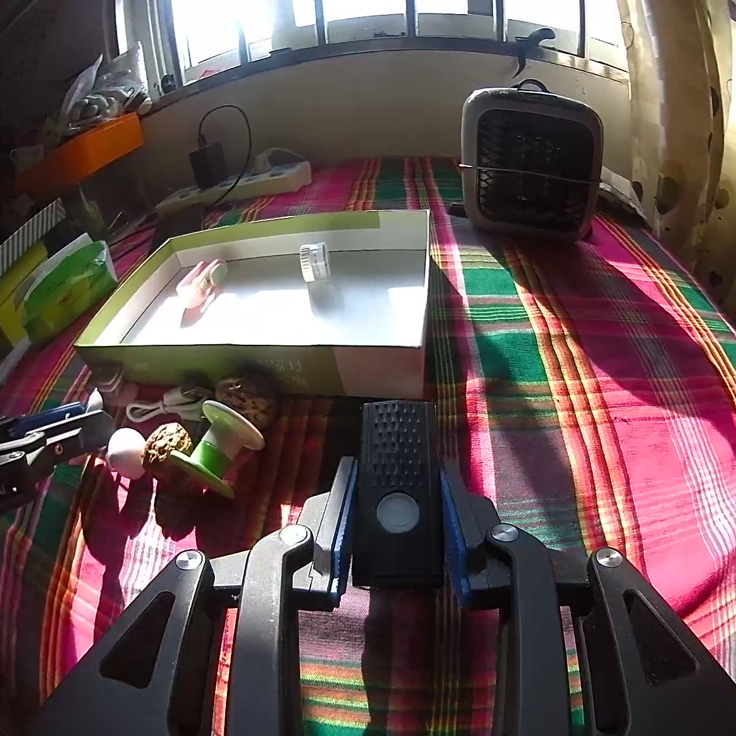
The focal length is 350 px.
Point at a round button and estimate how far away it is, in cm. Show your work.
Location: (397, 509)
Edges: (379, 522), (417, 503)
Apparent span = √((417 − 379)² + (522 − 503)²) = 42 px
Physical span ≈ 1.3 cm
Depth = focal length × physical span / apparent span = 350 × 1.3 / 42 = 10.8 cm
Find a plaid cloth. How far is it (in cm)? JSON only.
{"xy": [602, 402], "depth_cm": 16.0}
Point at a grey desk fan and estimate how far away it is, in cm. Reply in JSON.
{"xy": [533, 149], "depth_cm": 21.0}
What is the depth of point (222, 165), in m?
0.410
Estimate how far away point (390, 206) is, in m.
0.333
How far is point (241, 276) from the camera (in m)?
0.255
